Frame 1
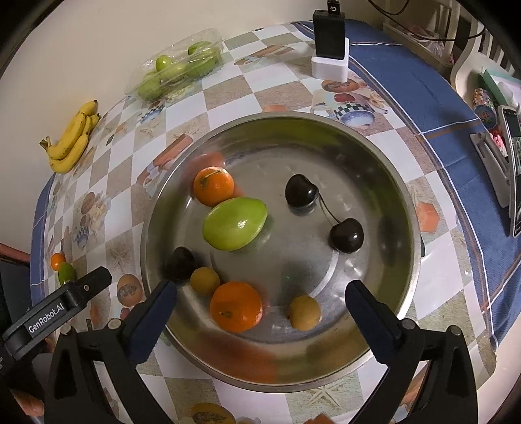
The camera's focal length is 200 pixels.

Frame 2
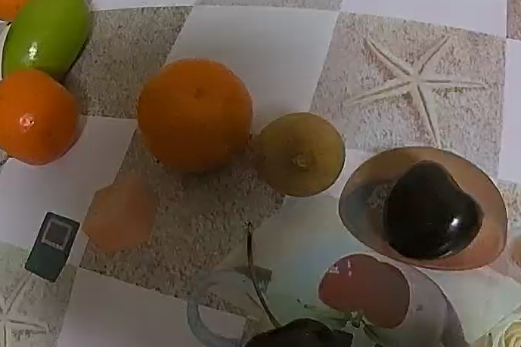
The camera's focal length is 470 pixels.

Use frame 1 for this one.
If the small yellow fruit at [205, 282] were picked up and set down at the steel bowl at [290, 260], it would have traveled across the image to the right.
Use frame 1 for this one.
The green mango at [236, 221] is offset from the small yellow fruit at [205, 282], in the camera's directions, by 0.027 metres to the right, 0.049 metres up and 0.008 metres back.
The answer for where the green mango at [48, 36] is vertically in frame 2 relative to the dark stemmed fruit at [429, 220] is up.
